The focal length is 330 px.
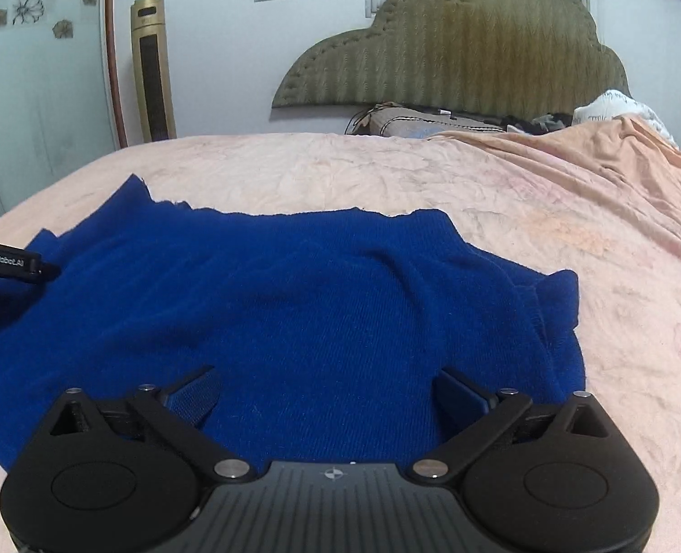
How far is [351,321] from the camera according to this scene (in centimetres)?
17.2

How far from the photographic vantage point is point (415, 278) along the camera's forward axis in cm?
19.3

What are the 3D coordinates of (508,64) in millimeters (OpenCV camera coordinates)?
(715, -907, 1097)

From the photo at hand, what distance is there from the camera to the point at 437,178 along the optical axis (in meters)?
0.391

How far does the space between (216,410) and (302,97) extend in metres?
1.338

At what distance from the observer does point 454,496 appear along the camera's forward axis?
4.7 cm

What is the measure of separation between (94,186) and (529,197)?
620mm

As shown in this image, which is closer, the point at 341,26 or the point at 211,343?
the point at 211,343

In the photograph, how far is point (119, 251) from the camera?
236 millimetres

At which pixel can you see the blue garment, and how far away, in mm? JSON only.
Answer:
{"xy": [318, 305], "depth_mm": 181}

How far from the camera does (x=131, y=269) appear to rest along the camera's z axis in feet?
0.711

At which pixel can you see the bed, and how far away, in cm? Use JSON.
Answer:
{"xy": [563, 223], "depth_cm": 29.4}

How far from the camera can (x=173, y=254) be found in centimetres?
23.4

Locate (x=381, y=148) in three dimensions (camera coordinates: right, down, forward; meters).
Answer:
(0.066, -0.203, 0.508)

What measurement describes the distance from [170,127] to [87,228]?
1.033m

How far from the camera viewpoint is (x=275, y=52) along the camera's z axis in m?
1.127

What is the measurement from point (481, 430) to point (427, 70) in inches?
55.80

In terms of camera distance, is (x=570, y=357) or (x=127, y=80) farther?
(x=127, y=80)

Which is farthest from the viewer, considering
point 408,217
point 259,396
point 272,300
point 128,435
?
point 408,217
